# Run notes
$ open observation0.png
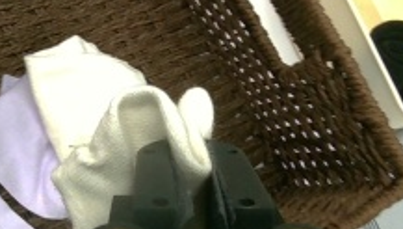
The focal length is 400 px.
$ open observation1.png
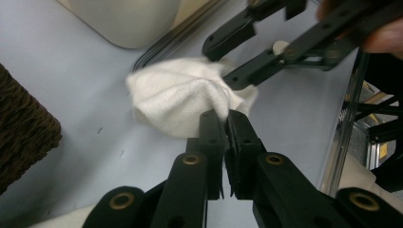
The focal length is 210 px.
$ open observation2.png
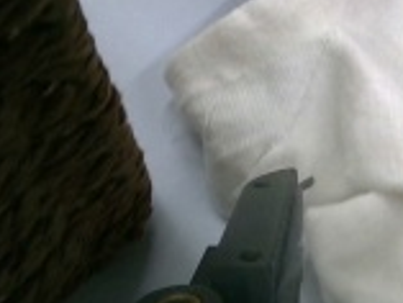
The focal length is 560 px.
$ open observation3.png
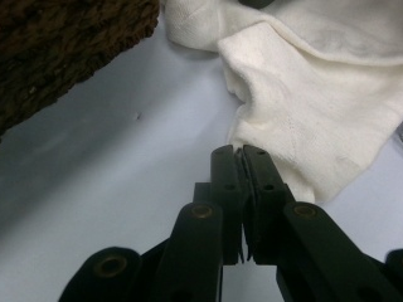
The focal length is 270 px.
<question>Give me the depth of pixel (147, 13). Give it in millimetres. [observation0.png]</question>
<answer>326mm</answer>
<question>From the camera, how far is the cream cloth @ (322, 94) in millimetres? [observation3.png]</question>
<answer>104mm</answer>
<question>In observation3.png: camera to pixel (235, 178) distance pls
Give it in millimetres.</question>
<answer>75mm</answer>
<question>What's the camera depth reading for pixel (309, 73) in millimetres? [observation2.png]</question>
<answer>110mm</answer>
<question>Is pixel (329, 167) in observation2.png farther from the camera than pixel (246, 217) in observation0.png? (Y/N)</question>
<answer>Y</answer>
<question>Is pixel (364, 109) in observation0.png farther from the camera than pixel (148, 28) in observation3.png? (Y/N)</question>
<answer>Y</answer>
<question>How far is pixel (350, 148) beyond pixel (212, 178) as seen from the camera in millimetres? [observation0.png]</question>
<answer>167mm</answer>
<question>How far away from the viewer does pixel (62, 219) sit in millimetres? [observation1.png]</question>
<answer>117mm</answer>
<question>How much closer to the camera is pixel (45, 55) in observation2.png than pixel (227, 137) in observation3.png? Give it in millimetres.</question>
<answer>50mm</answer>
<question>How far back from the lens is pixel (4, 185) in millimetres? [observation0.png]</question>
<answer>239mm</answer>
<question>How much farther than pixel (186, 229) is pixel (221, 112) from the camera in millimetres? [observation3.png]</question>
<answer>63mm</answer>
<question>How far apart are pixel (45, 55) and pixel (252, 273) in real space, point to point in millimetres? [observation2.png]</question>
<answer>35mm</answer>
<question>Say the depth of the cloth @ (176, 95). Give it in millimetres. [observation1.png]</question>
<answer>94mm</answer>
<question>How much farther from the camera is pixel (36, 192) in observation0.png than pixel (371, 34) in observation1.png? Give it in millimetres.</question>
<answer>144mm</answer>
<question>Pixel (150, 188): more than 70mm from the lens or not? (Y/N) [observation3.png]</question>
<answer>Y</answer>
